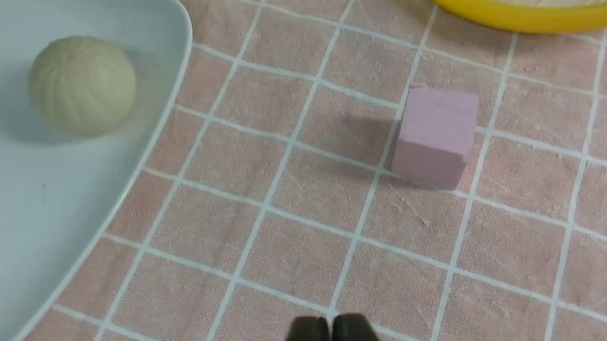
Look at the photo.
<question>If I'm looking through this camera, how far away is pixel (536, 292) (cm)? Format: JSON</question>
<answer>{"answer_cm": 30.4}</answer>
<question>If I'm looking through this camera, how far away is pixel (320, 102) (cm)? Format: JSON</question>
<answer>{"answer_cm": 35.8}</answer>
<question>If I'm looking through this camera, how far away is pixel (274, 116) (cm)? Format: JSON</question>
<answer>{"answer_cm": 35.3}</answer>
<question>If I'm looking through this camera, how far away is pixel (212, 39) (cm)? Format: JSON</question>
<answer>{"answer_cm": 38.0}</answer>
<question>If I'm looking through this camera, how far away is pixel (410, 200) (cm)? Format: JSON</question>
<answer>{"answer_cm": 32.7}</answer>
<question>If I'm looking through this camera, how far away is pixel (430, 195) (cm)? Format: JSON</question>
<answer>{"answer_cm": 32.9}</answer>
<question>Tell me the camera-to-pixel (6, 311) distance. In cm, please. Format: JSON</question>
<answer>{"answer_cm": 29.6}</answer>
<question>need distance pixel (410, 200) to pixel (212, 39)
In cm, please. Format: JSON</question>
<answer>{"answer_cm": 15.2}</answer>
